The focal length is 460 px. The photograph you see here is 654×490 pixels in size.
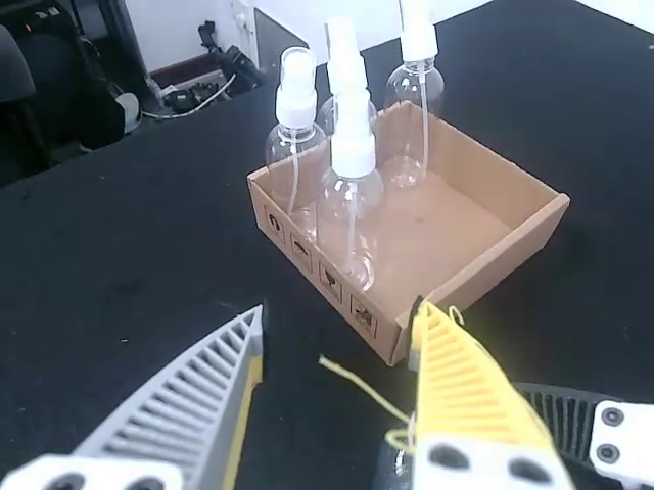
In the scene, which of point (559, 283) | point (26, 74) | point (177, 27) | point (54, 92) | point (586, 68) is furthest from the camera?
point (177, 27)

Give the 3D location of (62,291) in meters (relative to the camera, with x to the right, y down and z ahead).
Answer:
(-0.174, 0.036, 0.323)

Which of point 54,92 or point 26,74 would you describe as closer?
point 26,74

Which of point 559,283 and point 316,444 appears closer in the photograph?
point 316,444

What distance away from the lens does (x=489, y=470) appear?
7.2cm

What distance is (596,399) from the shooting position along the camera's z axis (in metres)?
0.15

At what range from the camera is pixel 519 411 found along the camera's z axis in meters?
0.09

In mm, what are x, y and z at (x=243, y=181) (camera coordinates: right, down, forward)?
(-58, -48, 381)

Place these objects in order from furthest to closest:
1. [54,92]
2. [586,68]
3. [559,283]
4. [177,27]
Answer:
[177,27], [54,92], [586,68], [559,283]

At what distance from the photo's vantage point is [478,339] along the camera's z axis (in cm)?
29.3

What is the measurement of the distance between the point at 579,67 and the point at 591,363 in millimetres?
322

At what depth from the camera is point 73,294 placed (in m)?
0.32

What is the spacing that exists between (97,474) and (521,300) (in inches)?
11.66

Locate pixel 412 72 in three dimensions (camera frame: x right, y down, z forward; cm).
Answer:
(6.5, -11.1, 31.0)

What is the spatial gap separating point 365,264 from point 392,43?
0.30 metres

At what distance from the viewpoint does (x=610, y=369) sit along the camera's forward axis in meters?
0.28

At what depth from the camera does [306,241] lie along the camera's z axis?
0.929 feet

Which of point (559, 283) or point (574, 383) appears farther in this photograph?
point (559, 283)

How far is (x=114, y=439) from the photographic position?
0.260 ft

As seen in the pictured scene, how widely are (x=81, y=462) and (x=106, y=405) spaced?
0.757 feet

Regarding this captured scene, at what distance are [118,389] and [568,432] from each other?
240mm

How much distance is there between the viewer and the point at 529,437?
0.08 m

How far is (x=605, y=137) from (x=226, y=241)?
336 mm
